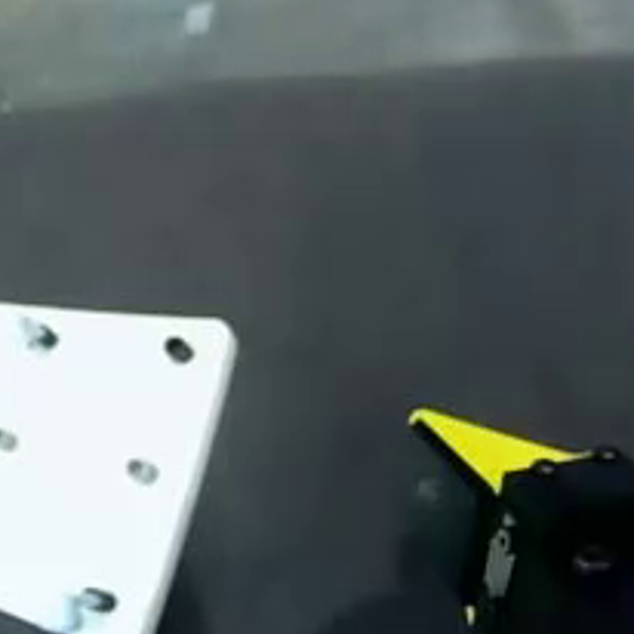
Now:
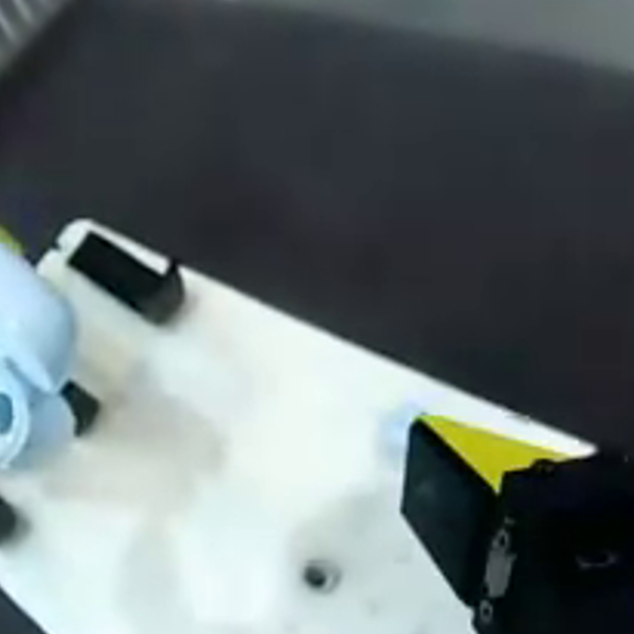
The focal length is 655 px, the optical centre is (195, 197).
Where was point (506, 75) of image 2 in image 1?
[117, 118]
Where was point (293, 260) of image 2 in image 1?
out of view
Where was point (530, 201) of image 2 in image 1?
[126, 192]
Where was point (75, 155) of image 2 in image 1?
out of view
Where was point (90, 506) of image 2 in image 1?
out of view
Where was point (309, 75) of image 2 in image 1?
out of view
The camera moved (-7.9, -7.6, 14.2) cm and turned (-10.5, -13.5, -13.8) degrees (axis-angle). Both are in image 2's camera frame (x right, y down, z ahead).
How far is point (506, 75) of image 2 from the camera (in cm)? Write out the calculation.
Same point in image 1: (117, 118)
Lens distortion: too large to triangulate
Depth by eye ≈ 29.3 cm
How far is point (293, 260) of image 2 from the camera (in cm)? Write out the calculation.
Same point in image 1: out of view, so can't triangulate
Depth by eye ≈ 27.8 cm
